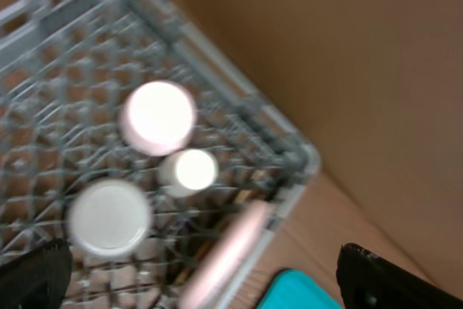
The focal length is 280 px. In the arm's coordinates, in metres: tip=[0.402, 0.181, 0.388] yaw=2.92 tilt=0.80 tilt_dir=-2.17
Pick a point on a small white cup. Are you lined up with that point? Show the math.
Small white cup: pixel (189, 170)
Where the gripper would land, going straight down: (123, 238)
Offset right in the picture ≈ 0.079 m
Offset up in the picture ≈ 0.092 m
Picture right, in the arm's axes = (cos(yaw), sin(yaw)) = (cos(2.92), sin(2.92)) = (-0.976, 0.220)
Picture up, in the arm's axes = (-sin(yaw), cos(yaw)) = (-0.220, -0.976)
Move = offset right × picture right + offset up × picture up = 0.079 × (-0.976, 0.220) + 0.092 × (-0.220, -0.976) = (-0.097, -0.072) m
Target = tip + move = (0.402, 0.181) + (-0.097, -0.072) = (0.305, 0.109) m
Distance to move = √((-0.097)² + (-0.072)²) = 0.121 m
Lined up (within 0.02 m)? 0.121 ≥ 0.02, so no
